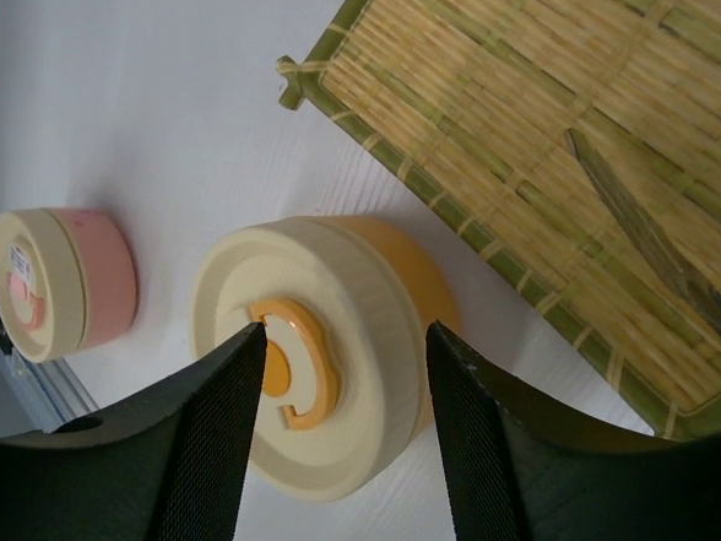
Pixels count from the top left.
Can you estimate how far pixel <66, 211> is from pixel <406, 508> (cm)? 31.9cm
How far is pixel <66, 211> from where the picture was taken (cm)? 36.0cm
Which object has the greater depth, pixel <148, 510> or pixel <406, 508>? pixel <406, 508>
